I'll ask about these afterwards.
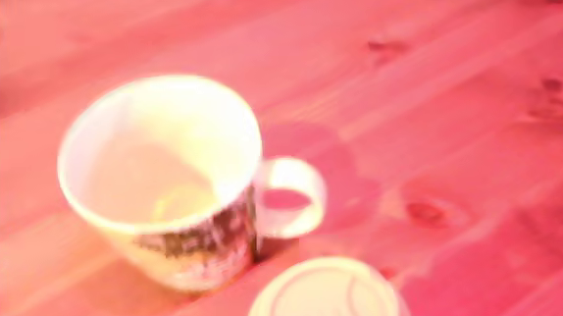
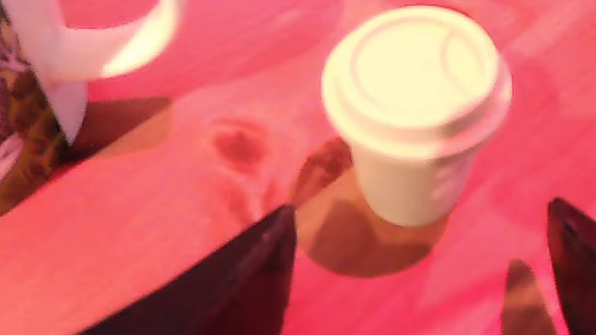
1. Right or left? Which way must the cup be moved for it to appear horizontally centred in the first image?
right
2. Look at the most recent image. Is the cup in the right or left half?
right
